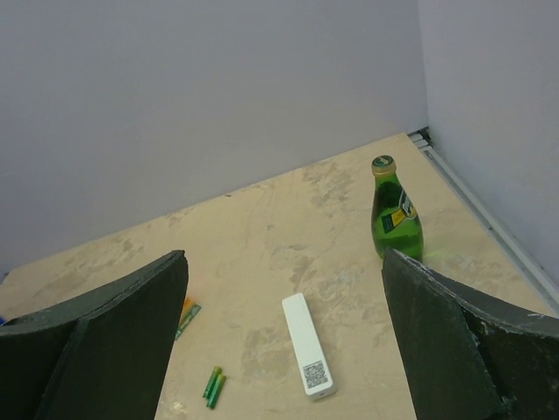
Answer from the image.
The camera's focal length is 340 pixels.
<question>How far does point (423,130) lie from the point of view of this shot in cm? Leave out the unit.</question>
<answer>77.9</answer>
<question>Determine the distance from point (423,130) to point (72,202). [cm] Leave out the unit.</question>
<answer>85.0</answer>
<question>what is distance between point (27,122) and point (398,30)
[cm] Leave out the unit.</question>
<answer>76.9</answer>
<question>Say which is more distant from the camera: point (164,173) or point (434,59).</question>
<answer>point (164,173)</answer>
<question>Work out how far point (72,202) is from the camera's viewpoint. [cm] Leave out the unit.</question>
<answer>82.9</answer>
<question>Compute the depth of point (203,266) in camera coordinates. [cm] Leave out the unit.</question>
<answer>67.0</answer>
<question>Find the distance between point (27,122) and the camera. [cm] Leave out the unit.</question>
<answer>70.2</answer>
